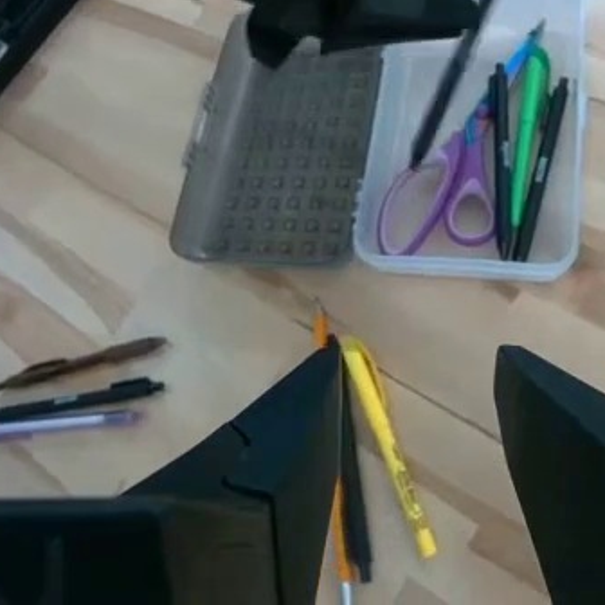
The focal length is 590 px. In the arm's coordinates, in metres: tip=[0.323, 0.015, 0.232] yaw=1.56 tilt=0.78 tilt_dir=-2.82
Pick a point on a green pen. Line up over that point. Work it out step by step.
Green pen: pixel (528, 112)
Going straight down, the gripper lands at: (531, 466)
Error right in the image ≈ 0.019 m
Error up in the image ≈ 0.224 m
Image right, in the arm's axes = (cos(yaw), sin(yaw)) = (cos(1.56), sin(1.56)) = (0.011, 1.000)
Image up, in the arm's axes = (-sin(yaw), cos(yaw)) = (-1.000, 0.011)
Move = error right × image right + error up × image up = 0.019 × (0.011, 1.000) + 0.224 × (-1.000, 0.011) = (-0.224, 0.021) m
Goal = tip + move = (0.323, 0.015) + (-0.224, 0.021) = (0.099, 0.036) m
Length of the move = √((-0.224)² + 0.021²) = 0.225 m
Lined up to begin with (within 0.02 m)? 0.225 ≥ 0.02, so no
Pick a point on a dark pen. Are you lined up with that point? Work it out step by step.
Dark pen: pixel (447, 74)
Going straight down, the gripper lands at: (531, 466)
Error right in the image ≈ -0.036 m
Error up in the image ≈ 0.277 m
Image right, in the arm's axes = (cos(yaw), sin(yaw)) = (cos(1.56), sin(1.56)) = (0.011, 1.000)
Image up, in the arm's axes = (-sin(yaw), cos(yaw)) = (-1.000, 0.011)
Move = error right × image right + error up × image up = -0.036 × (0.011, 1.000) + 0.277 × (-1.000, 0.011) = (-0.277, -0.033) m
Goal = tip + move = (0.323, 0.015) + (-0.277, -0.033) = (0.046, -0.018) m
Length of the move = √((-0.277)² + (-0.033)²) = 0.279 m
Lined up (within 0.02 m)? 0.279 ≥ 0.02, so no
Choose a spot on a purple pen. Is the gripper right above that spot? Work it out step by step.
Purple pen: pixel (67, 424)
Going straight down, the gripper lands at: (531, 466)
Error right in the image ≈ -0.309 m
Error up in the image ≈ 0.031 m
Image right, in the arm's axes = (cos(yaw), sin(yaw)) = (cos(1.56), sin(1.56)) = (0.011, 1.000)
Image up, in the arm's axes = (-sin(yaw), cos(yaw)) = (-1.000, 0.011)
Move = error right × image right + error up × image up = -0.309 × (0.011, 1.000) + 0.031 × (-1.000, 0.011) = (-0.034, -0.309) m
Goal = tip + move = (0.323, 0.015) + (-0.034, -0.309) = (0.289, -0.294) m
Length of the move = √((-0.034)² + (-0.309)²) = 0.311 m
Lined up (within 0.02 m)? 0.311 ≥ 0.02, so no
